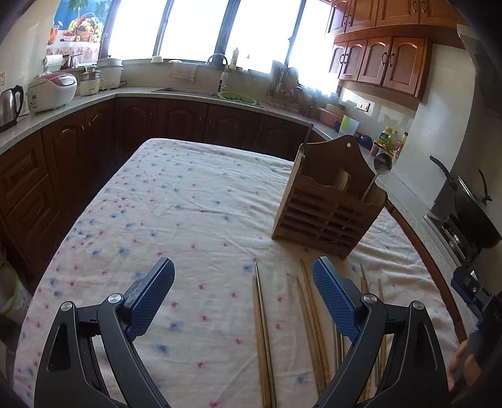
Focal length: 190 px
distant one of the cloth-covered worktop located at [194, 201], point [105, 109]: point [105, 109]
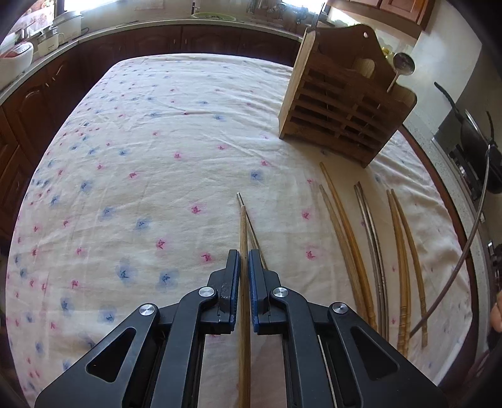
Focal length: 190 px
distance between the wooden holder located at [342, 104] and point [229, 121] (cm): 14
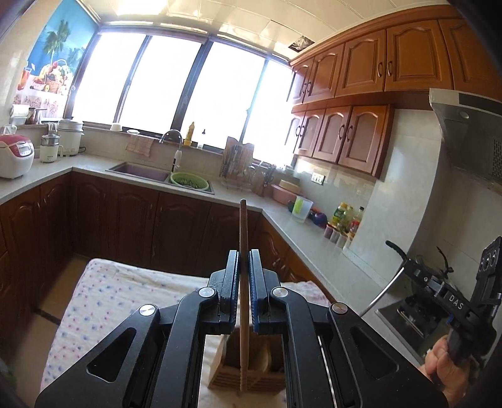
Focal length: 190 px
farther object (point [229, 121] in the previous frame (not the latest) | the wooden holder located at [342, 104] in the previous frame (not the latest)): point [229, 121] in the previous frame (not the latest)
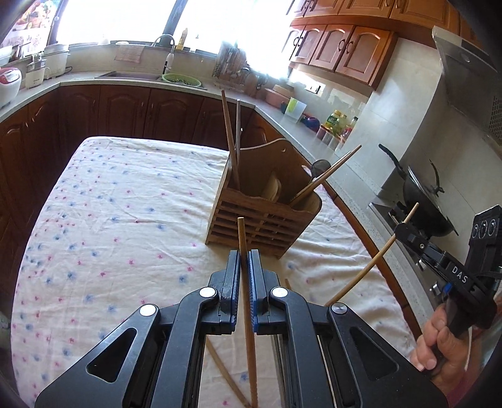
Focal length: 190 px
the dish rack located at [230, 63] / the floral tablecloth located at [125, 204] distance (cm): 148
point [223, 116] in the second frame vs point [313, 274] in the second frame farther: point [223, 116] in the second frame
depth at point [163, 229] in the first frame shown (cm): 26
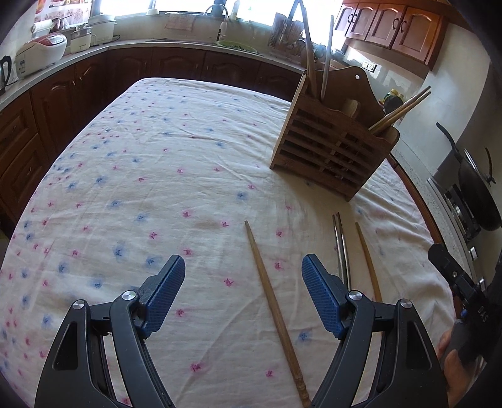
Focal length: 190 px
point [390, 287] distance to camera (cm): 19
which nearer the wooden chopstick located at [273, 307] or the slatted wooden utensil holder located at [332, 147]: wooden chopstick
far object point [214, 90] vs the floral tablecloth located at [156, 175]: point [214, 90]
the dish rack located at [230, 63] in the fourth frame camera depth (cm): 124
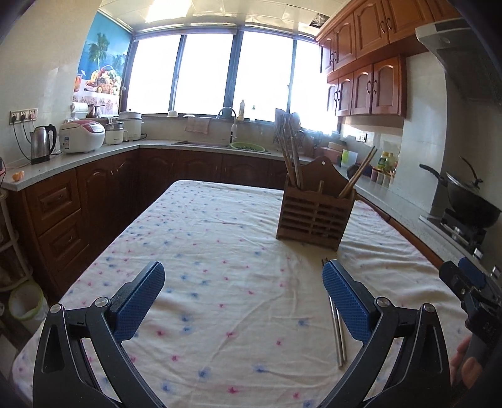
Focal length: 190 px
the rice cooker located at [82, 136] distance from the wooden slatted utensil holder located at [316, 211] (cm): 126
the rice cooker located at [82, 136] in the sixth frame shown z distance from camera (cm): 81
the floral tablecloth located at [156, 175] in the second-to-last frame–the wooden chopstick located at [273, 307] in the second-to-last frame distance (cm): 18
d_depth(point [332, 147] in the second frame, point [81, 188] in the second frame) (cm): 9
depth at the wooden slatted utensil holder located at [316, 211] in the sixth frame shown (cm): 37
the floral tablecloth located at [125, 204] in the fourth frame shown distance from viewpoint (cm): 31
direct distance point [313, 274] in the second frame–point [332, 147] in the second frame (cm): 17
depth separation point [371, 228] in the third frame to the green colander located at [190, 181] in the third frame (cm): 60
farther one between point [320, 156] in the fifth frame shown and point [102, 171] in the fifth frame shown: point [320, 156] in the fifth frame shown
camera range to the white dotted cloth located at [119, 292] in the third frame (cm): 38
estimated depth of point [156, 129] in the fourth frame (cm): 115
